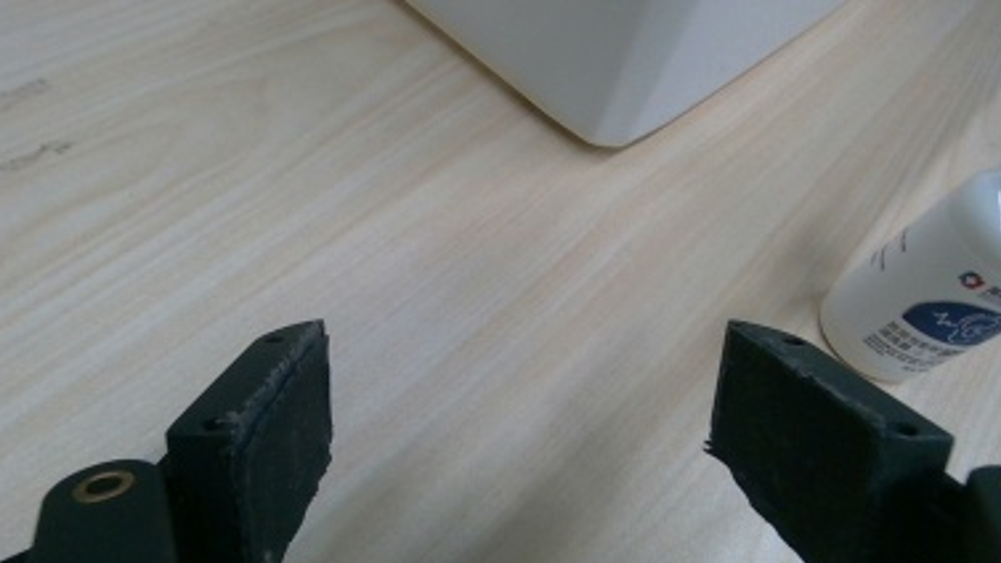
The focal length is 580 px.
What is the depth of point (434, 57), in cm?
19.7
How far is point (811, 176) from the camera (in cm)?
19.2
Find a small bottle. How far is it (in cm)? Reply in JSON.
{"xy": [935, 282], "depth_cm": 12.6}
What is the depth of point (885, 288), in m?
0.138
